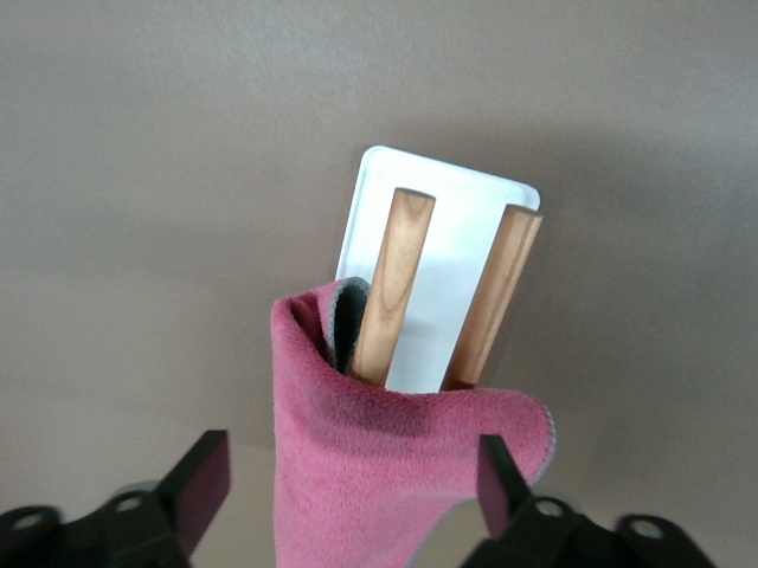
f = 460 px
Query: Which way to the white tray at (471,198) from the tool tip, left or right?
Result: right
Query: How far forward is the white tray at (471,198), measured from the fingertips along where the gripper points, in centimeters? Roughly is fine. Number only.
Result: 12
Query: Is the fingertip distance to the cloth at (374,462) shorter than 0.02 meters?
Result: Yes
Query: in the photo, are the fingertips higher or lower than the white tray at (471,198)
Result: Lower
